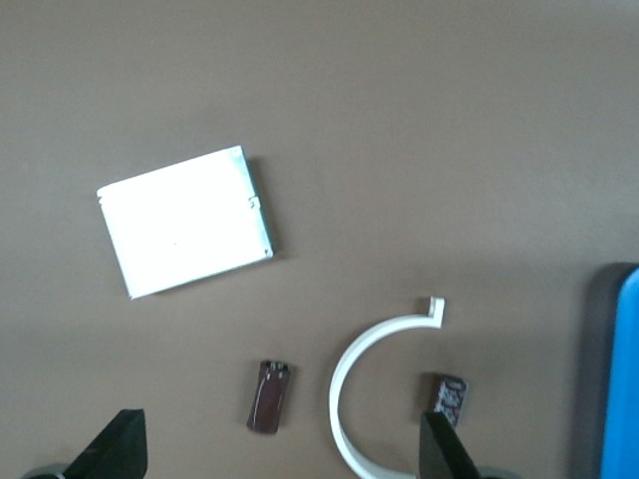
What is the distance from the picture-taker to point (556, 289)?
0.43 meters

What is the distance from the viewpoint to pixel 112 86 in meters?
0.43

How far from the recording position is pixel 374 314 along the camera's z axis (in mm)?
435

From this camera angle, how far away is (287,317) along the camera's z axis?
0.44 meters

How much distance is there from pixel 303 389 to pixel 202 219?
7.25 inches

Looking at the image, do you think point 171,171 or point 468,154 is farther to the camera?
point 468,154

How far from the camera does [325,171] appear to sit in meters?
0.43

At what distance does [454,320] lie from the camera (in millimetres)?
435

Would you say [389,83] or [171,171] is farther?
[389,83]

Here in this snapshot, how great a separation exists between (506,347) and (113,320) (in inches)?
14.62

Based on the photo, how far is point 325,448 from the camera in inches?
17.17

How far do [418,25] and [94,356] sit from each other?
0.43 meters

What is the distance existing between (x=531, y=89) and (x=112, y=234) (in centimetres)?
39.6

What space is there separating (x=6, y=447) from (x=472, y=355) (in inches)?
18.01

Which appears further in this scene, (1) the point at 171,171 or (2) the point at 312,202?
(2) the point at 312,202

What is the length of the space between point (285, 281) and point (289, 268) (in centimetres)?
1.2

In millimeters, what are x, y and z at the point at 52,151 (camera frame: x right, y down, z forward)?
(-251, -83, 435)

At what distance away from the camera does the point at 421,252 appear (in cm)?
43.5

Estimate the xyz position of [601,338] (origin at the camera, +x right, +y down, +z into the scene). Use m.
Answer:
(0.264, 0.093, 0.435)

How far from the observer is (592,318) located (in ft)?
1.43

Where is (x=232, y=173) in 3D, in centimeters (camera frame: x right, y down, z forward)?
(-7.3, -5.5, 39.5)
